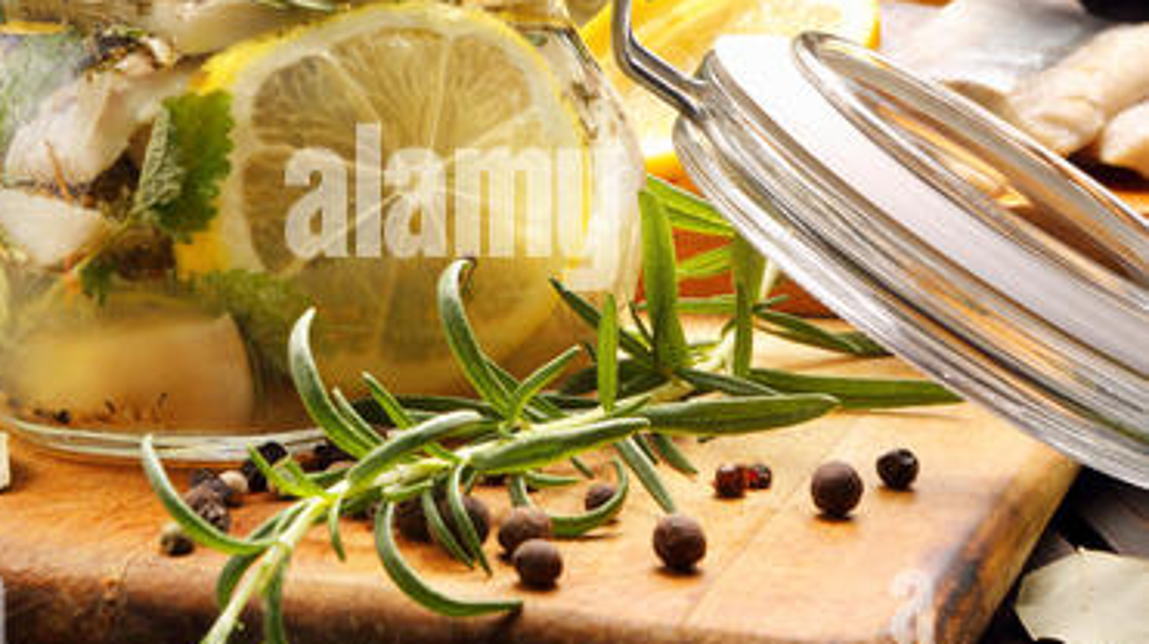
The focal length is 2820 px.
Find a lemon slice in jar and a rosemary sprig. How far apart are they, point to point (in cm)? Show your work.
Lemon slice in jar: at (351, 165), depth ≈ 38.2 cm
Rosemary sprig: at (521, 431), depth ≈ 37.6 cm
Offset in the image plane ≈ 4.2 cm
Depth offset = 38.2 - 37.6 = 0.6 cm
Distance = √(offset in the image plane² + depth offset²) = √(4.2² + 0.6²) = 4.2 cm
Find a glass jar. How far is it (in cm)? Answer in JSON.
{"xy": [227, 131], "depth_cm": 37.7}
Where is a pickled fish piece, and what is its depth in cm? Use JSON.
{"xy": [137, 373], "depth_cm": 38.3}
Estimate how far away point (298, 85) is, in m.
0.38
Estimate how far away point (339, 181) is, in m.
0.38
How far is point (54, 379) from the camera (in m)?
0.39
